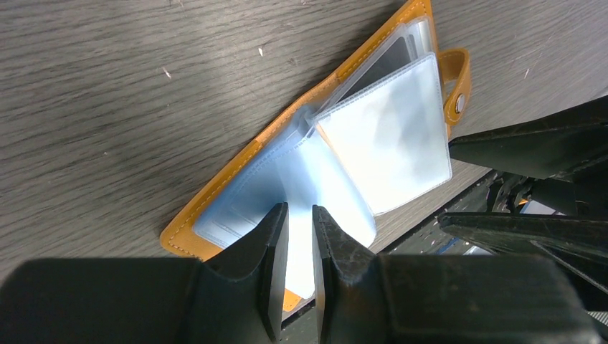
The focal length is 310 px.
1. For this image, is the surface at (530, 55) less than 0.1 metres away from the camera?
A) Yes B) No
B)
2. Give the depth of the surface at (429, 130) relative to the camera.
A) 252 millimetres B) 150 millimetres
B)
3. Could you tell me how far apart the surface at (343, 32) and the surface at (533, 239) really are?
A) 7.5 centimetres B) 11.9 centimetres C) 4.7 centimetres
B)
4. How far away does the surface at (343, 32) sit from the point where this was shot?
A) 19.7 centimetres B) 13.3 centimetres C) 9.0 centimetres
B)
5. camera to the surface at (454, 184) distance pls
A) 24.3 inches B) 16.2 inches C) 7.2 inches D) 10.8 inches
D)
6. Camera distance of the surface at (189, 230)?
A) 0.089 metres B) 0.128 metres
B)
